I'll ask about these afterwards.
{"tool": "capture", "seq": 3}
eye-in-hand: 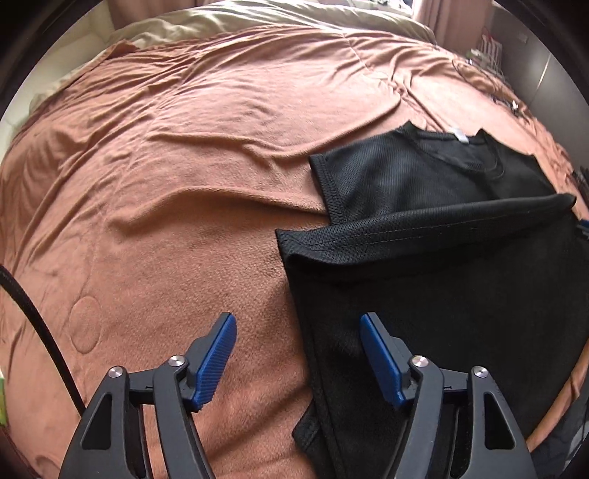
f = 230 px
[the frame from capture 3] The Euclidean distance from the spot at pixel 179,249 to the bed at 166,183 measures 8.1 centimetres.
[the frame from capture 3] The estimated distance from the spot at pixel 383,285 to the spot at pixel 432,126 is 24.5 centimetres.
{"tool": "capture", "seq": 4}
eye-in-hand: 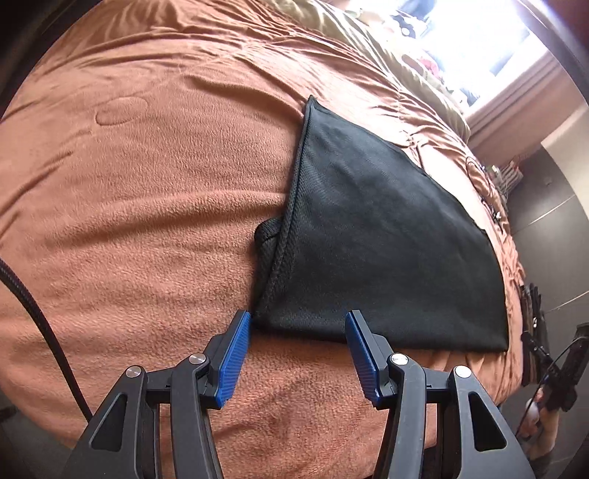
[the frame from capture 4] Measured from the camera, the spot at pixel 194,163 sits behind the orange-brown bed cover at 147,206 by 3.2 centimetres.
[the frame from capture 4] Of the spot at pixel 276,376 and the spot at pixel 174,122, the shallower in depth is the spot at pixel 276,376.
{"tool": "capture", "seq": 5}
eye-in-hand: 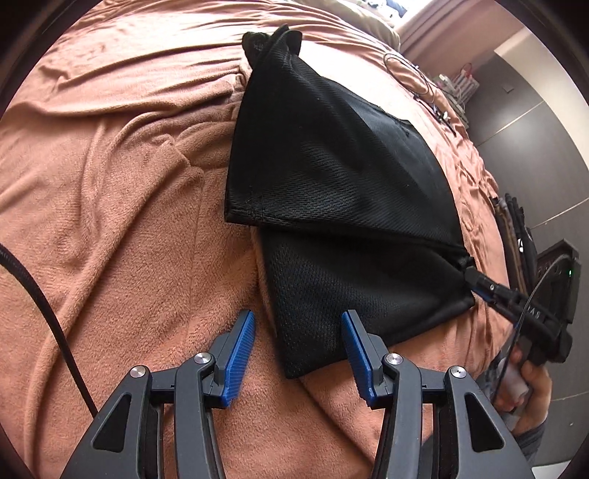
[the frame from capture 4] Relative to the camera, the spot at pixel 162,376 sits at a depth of 6.5 centimetres.
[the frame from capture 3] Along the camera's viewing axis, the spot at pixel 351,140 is 19.7 centimetres out.
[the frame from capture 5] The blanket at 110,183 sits 9.8 centimetres from the camera.
